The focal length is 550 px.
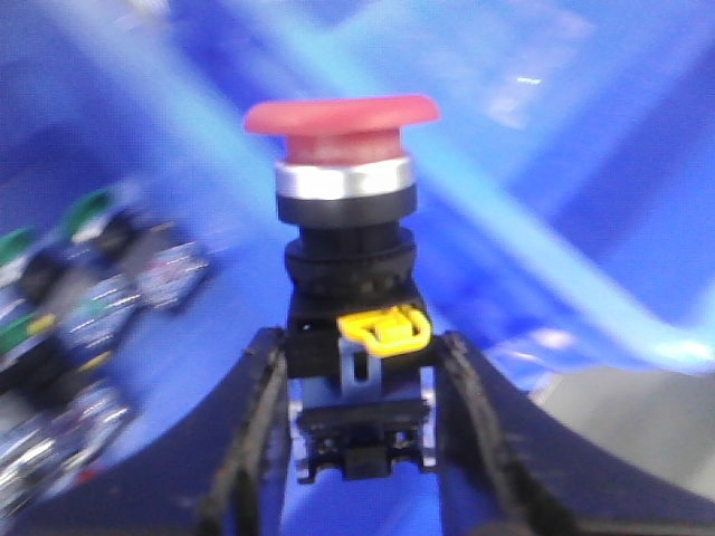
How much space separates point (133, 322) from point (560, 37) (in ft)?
1.282

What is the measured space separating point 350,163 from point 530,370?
0.213 meters

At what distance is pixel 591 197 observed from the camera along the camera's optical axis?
401 mm

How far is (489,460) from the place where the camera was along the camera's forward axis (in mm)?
79

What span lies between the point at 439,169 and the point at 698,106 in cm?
35.7

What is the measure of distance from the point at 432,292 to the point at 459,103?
0.658 feet

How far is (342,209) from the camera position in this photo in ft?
0.344

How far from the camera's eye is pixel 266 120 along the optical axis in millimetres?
102

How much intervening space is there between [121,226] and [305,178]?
0.795 feet

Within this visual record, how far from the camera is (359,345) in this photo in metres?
0.111

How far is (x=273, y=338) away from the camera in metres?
0.115

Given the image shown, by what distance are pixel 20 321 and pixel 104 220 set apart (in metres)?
0.067

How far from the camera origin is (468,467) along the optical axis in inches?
3.52

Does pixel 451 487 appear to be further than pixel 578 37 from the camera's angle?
No

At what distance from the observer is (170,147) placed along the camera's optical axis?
0.767ft

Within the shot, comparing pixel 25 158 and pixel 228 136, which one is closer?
pixel 228 136

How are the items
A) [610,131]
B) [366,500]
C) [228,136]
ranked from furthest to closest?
[610,131]
[366,500]
[228,136]

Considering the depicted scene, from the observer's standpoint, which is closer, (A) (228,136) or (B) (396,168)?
(B) (396,168)

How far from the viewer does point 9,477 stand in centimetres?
24.9

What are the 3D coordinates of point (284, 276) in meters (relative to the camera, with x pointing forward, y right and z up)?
(0.262, -0.035, -0.015)

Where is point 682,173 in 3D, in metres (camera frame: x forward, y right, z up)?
(0.394, 0.229, 0.051)

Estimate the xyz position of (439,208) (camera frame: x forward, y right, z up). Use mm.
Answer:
(203, 30, 14)

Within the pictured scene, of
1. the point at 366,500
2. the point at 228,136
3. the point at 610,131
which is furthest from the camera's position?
the point at 610,131
